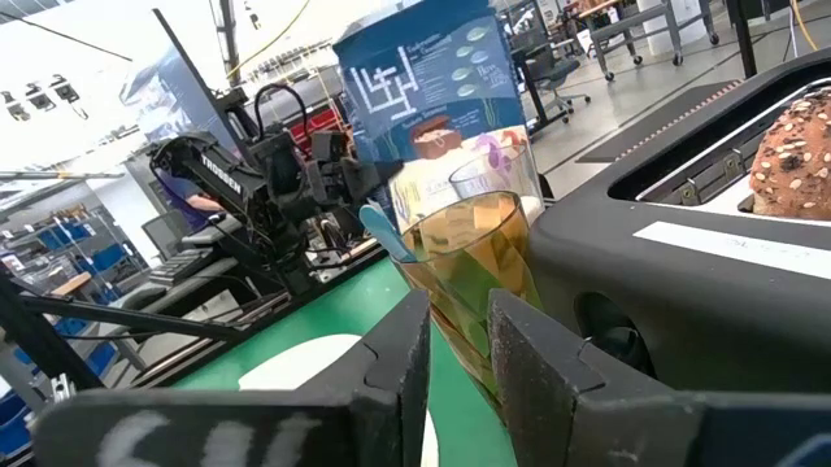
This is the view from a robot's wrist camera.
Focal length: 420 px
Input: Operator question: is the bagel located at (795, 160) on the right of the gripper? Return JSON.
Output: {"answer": true}
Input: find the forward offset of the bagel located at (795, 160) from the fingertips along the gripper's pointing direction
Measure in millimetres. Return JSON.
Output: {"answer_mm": 63}
